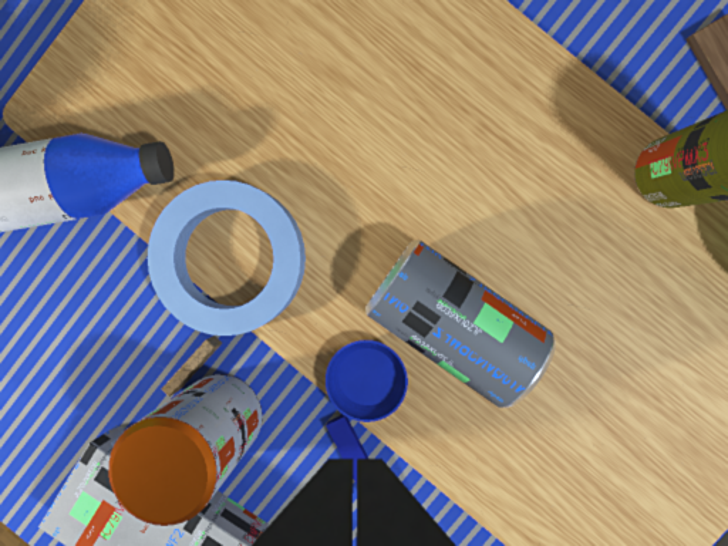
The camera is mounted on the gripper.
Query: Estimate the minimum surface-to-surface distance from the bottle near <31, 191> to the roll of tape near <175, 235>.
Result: 1cm
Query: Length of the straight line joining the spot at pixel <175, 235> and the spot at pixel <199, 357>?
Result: 9cm
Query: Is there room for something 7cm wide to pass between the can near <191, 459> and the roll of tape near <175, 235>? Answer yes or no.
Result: no
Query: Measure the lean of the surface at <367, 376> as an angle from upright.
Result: 90°
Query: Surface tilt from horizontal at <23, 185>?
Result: 11°
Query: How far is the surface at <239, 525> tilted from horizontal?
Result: 90°
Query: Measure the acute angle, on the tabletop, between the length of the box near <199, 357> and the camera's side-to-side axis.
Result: 47°
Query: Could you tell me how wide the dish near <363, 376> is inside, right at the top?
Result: 6cm
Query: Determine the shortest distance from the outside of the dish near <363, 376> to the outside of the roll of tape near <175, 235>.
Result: 5cm
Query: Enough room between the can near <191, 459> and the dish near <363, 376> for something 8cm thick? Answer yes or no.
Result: no
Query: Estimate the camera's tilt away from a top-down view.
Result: 4°
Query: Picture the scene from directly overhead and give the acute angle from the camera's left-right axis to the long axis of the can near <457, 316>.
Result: 35°
